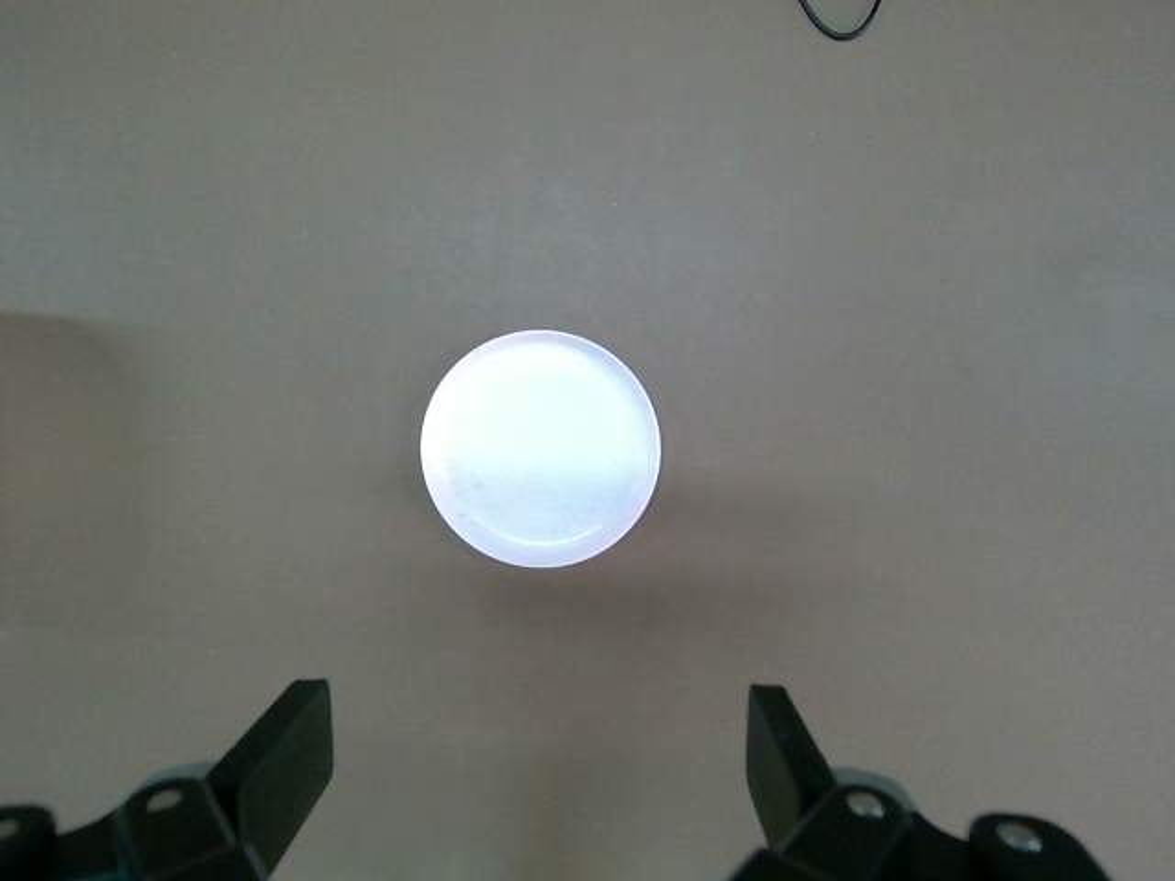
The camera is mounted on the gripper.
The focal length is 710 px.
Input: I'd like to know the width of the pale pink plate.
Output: About 18.7 centimetres
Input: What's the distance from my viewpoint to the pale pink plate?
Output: About 56.4 centimetres
